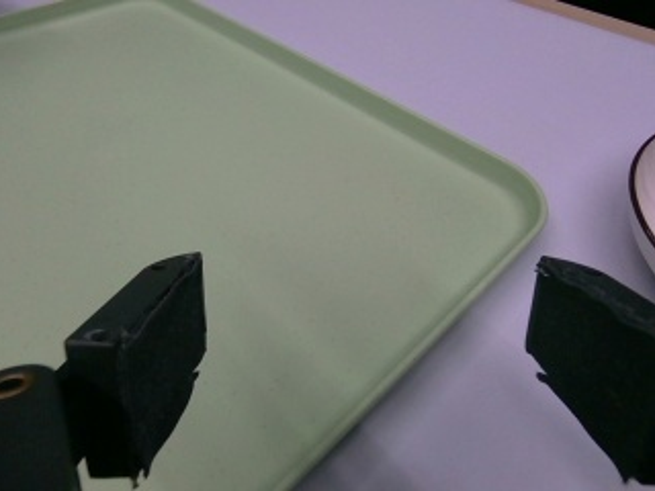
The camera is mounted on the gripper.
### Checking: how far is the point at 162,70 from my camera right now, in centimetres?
Approx. 29.5 cm.

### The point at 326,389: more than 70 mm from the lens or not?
Yep.

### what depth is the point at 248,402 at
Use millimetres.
Approx. 150 mm.

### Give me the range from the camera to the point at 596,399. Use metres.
Approx. 0.079 m.

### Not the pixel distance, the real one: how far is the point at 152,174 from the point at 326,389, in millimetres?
Approx. 144 mm.

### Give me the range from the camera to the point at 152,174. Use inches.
Approx. 8.9 in.

